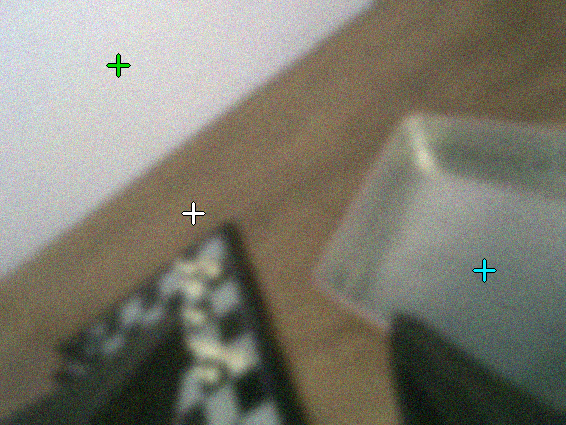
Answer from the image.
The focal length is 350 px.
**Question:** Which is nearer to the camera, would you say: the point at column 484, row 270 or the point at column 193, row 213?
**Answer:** The point at column 484, row 270

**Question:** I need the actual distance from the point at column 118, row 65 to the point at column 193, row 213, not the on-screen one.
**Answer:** Approximately 24.7 centimetres

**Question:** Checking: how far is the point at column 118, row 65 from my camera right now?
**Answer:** Approximately 49.9 centimetres

